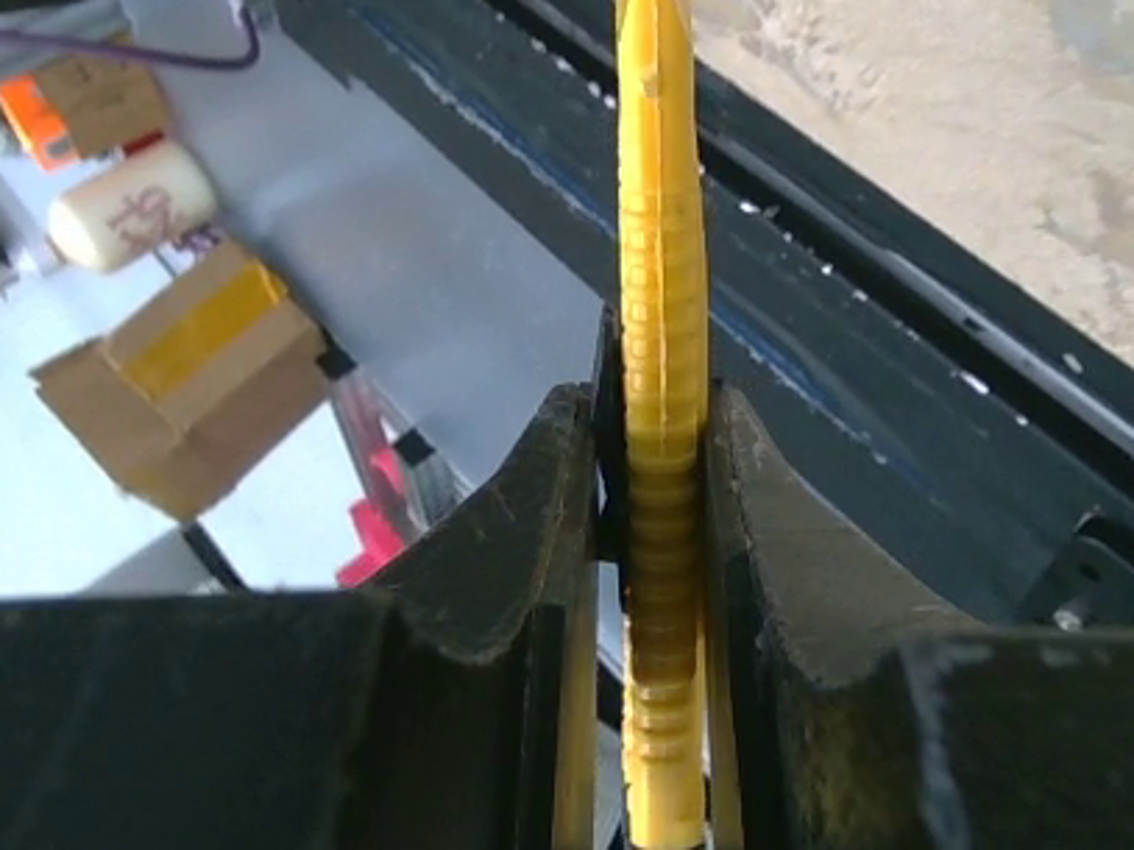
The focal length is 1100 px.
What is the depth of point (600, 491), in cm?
12.6
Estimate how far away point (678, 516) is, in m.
0.123
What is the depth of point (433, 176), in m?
0.536
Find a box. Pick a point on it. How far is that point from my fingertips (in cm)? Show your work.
Where the fingertips would meet: pixel (654, 403), depth ≈ 14.9 cm
Box: pixel (176, 399), depth ≈ 83.9 cm
Forward = object depth - fingertip depth = 83.9 - 14.9 = 69.0 cm
Right of the fingertips ≈ -37.4 cm
Down from the fingertips ≈ 8.1 cm
Total distance = √(forward² + right² + down²) = √(69.0² + (-37.4)² + 8.1²) = 78.9 cm
